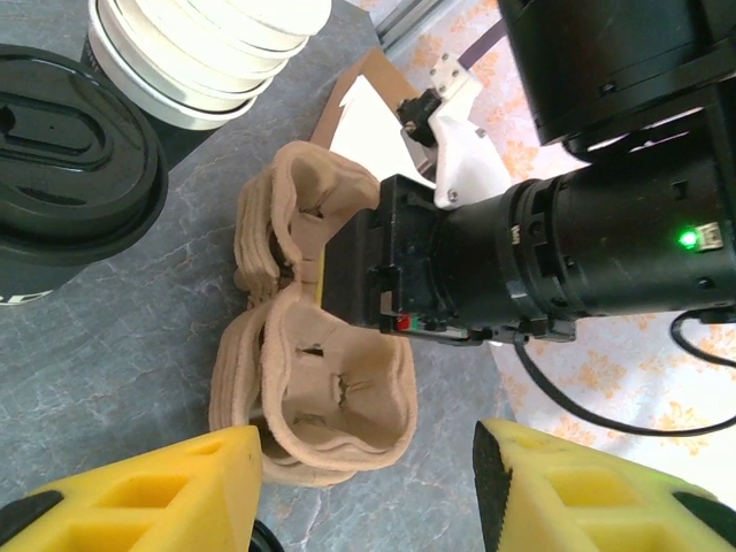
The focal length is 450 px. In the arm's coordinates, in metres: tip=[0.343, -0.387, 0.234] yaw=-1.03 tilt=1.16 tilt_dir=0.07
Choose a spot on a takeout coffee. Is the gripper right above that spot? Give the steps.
Takeout coffee: pixel (62, 138)
Going straight down, the gripper lands at: (62, 491)
Error right in the picture ≈ -0.064 m
Error up in the picture ≈ 0.107 m
Picture right, in the arm's axes = (cos(yaw), sin(yaw)) = (cos(-1.03), sin(-1.03)) = (0.515, -0.857)
Picture up, in the arm's axes = (-sin(yaw), cos(yaw)) = (0.857, 0.515)
Move = error right × picture right + error up × picture up = -0.064 × (0.515, -0.857) + 0.107 × (0.857, 0.515) = (0.059, 0.110) m
Target = tip + move = (0.343, -0.387) + (0.059, 0.110) = (0.402, -0.277) m
Length of the move = √(0.059² + 0.110²) = 0.125 m
Lined up (within 0.02 m)? 0.125 ≥ 0.02, so no
